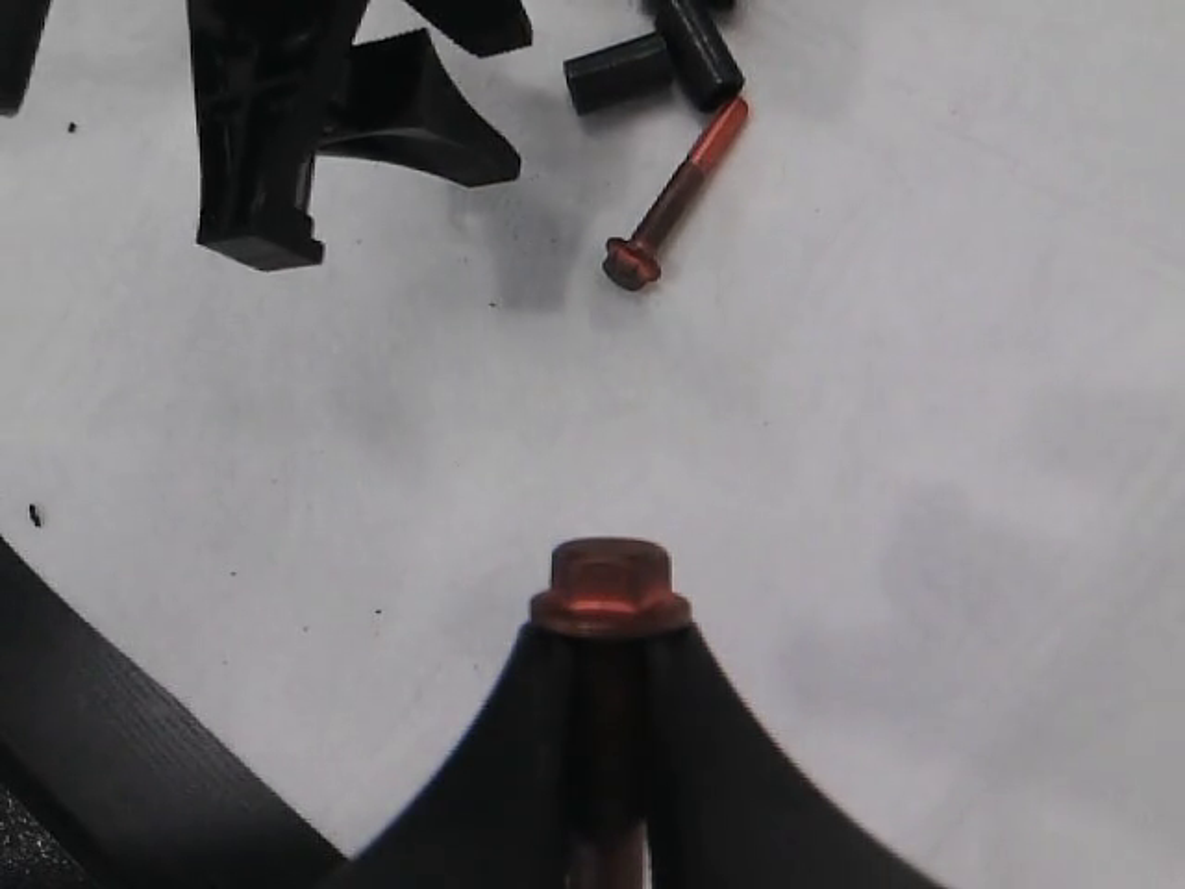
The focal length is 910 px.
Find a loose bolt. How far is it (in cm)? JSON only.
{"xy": [674, 197], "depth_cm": 29.9}
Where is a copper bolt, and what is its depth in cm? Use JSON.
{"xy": [611, 578], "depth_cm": 10.4}
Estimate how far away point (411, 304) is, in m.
0.310
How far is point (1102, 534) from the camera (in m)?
0.285
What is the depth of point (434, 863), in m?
0.069
